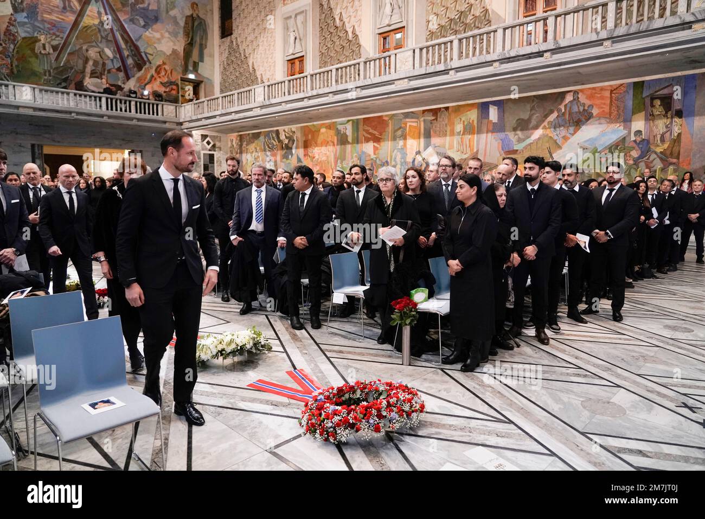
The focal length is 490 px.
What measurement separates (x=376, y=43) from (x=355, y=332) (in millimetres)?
13514

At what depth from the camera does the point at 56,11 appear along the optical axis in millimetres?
19656

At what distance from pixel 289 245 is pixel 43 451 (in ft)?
10.9

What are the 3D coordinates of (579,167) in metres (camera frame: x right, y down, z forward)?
(5.14, -2.08, 11.12)

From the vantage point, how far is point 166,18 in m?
22.5

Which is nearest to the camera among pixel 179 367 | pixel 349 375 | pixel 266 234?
pixel 179 367

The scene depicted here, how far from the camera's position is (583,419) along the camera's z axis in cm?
348

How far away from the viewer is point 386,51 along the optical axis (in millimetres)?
16344

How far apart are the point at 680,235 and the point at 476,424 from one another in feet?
30.6

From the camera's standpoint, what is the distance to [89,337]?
2.68 metres

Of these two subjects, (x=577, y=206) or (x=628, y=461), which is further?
(x=577, y=206)

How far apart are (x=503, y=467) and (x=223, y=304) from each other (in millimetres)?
4985

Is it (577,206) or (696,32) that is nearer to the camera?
(577,206)

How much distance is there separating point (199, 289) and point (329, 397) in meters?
1.14

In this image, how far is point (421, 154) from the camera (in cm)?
1405

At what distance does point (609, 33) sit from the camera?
932cm

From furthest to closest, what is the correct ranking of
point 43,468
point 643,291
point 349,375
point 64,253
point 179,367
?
point 643,291 → point 64,253 → point 349,375 → point 179,367 → point 43,468

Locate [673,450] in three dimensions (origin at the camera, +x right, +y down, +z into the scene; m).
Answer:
(2.00, 1.18, 3.06)

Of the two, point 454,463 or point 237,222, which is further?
point 237,222

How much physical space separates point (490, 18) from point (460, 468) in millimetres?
13408

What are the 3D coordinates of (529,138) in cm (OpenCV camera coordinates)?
(426, -290, 1185)

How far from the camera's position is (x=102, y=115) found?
64.3ft

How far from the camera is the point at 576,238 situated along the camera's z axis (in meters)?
5.78
